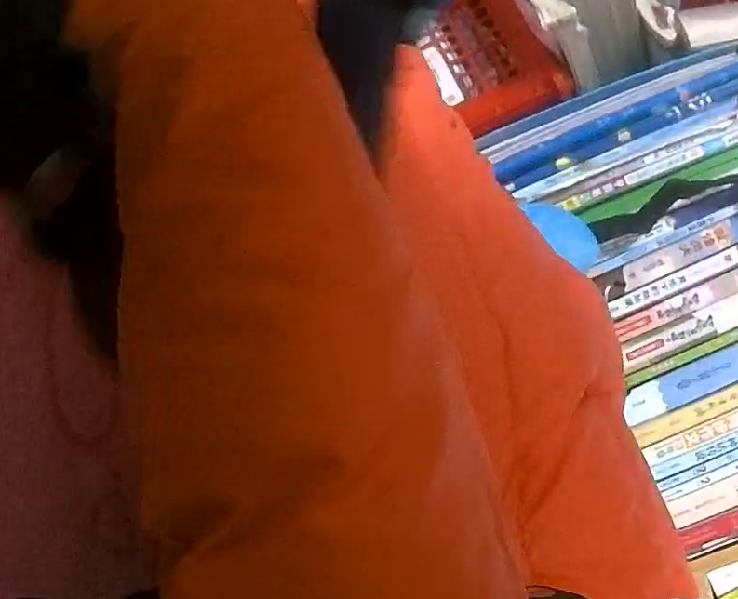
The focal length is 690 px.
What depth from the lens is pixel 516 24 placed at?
21.14 inches

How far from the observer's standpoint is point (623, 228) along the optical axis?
50.4cm

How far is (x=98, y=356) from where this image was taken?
5.61 inches

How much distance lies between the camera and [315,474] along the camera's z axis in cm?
6.6

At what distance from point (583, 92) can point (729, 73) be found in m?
0.120

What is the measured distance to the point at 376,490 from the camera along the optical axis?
6.6 centimetres

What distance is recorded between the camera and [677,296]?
19.58 inches

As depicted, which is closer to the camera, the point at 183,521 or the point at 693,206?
the point at 183,521

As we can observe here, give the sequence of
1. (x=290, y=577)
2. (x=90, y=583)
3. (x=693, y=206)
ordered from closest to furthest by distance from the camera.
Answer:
1. (x=290, y=577)
2. (x=90, y=583)
3. (x=693, y=206)

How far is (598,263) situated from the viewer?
1.699ft

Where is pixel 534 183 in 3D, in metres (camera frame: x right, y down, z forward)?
(0.128, -0.092, 0.530)

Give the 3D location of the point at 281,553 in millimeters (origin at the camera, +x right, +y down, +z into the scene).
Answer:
(-8, 24, 63)

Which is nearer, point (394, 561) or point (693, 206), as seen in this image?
point (394, 561)

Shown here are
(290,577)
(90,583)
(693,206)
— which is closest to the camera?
(290,577)

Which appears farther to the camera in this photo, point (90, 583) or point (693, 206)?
point (693, 206)

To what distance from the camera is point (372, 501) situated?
2.57 inches

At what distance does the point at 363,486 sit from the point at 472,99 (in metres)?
0.519

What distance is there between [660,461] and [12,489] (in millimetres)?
475

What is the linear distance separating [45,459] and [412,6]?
0.330ft

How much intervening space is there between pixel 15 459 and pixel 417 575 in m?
0.084

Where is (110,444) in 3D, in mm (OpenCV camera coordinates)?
(-53, 29, 135)

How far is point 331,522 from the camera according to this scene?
64mm

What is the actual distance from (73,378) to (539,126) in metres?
0.467
